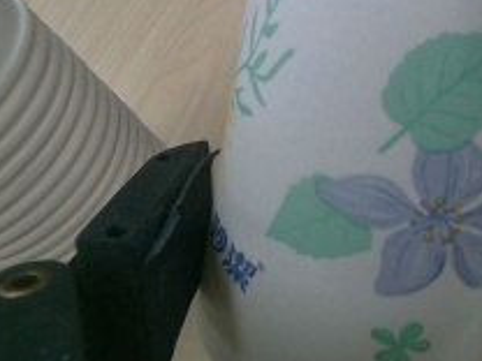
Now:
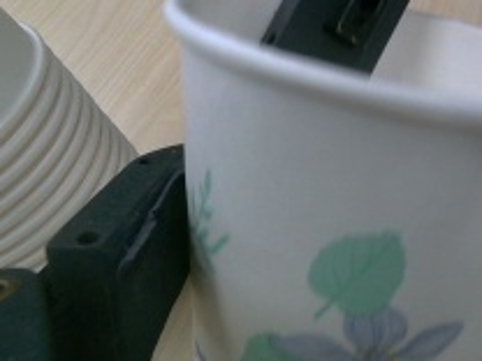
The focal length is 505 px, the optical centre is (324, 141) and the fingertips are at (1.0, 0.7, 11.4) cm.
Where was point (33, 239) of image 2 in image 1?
[35, 213]
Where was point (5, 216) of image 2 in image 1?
[6, 188]
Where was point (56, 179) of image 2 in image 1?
[56, 146]
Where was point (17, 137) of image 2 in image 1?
[10, 103]
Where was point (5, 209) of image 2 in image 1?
[5, 180]
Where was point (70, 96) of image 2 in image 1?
[61, 59]
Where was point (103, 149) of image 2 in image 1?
[102, 116]
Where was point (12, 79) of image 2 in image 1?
out of view
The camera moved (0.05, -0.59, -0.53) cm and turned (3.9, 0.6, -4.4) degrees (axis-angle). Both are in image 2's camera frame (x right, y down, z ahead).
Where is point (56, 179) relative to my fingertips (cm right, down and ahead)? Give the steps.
Match in image 1: (56, 146)
Lens distortion: small
Without the rotation = (56, 146) rotated by (-3.9, -0.6, 4.4) degrees = (48, 160)
Shift in y = 160 - 179 = -19 px
Pixels from centre = 160 - 141 = 19 px
Depth = (focal length * move down - pixels from centre * move ahead) / shift = (505 * (-0.59) - 19 * (-0.53)) / (-19) = (-297.95 - (-10.07)) / (-19) = -287.88 / (-19) = 15.2 cm
Right of the camera = (x - centre x) * depth / focal length = (56 - 324) * 15.2 / 505 = -8.1 cm
Down from the camera = (y - centre y) * depth / focal length = (179 - 141) * 15.2 / 505 = 1.1 cm
From the fingertips = (right, down, depth) - fingertips = (-8.1, 1.1, 15.2) - (1.0, 0.7, 11.4) = (-9.1, 0.4, 3.8) cm
Between the fingers? no
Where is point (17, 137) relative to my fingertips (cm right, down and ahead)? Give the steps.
Match in image 1: (10, 103)
Lens distortion: small
Without the rotation = (10, 103) rotated by (-3.9, -0.6, 4.4) degrees = (7, 113)
Shift in y = 113 - 137 = -24 px
Pixels from centre = 113 - 141 = -28 px
Depth = (focal length * move down - pixels from centre * move ahead) / shift = (505 * (-0.59) - (-28) * (-0.53)) / (-24) = (-297.95 - 14.84) / (-24) = -312.79 / (-24) = 13.0 cm
Right of the camera = (x - centre x) * depth / focal length = (17 - 324) * 13.0 / 505 = -7.9 cm
Down from the camera = (y - centre y) * depth / focal length = (137 - 141) * 13.0 / 505 = -0.1 cm
From the fingertips = (right, down, depth) - fingertips = (-7.9, -0.1, 13.0) - (1.0, 0.7, 11.4) = (-8.9, -0.8, 1.6) cm
Between the fingers? no
